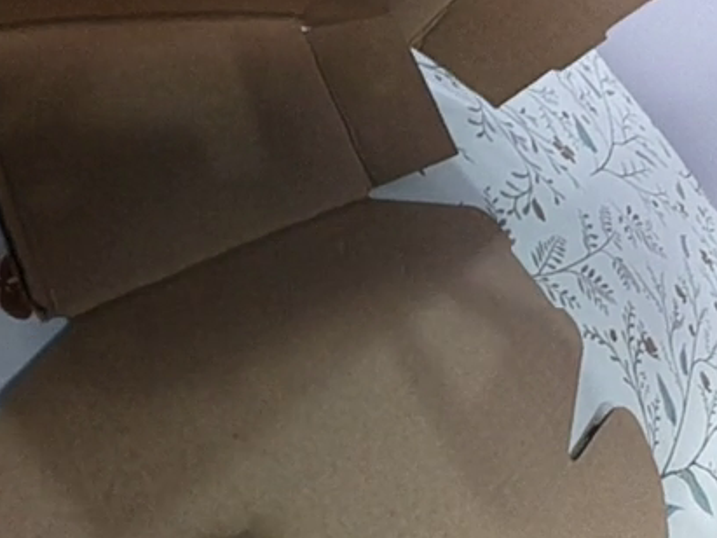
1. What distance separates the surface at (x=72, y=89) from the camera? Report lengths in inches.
Roughly 4.4in from the viewpoint.
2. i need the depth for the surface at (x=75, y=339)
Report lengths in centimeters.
I'd estimate 10.5cm.
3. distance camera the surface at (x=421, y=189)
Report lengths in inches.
I'd estimate 7.9in.
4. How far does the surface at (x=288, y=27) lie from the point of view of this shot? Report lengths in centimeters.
I'd estimate 17.2cm.
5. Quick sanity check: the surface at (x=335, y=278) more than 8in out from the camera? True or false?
false
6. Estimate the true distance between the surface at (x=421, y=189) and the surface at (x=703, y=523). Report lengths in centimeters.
Somewhere around 17.7cm.
